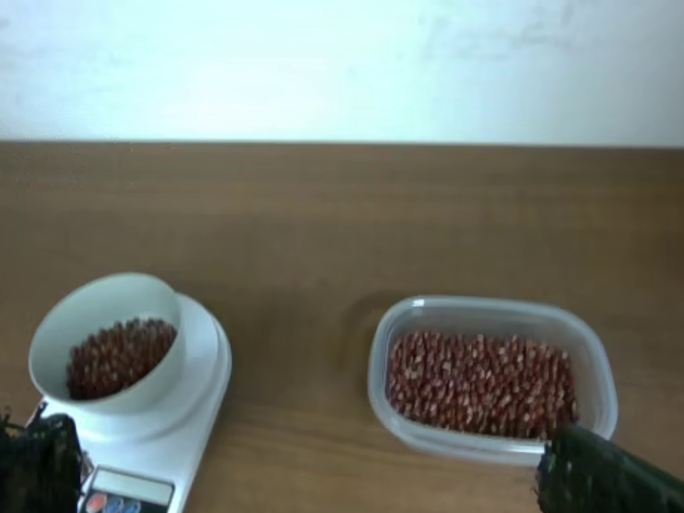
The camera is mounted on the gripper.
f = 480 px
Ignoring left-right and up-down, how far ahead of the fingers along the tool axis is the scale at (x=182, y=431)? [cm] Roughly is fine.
I'd say 22 cm.

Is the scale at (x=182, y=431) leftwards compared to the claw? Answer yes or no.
Yes

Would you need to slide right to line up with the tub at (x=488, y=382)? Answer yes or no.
Yes

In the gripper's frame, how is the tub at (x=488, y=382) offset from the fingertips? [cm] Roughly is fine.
In the tool frame, the offset from the fingertips to the tub at (x=488, y=382) is 13 cm to the right, 16 cm down and 23 cm forward.

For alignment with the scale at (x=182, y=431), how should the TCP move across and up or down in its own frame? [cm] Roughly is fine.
It's 11 cm to the left and 21 cm down.

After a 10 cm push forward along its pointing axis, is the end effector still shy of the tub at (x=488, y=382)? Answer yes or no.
Yes

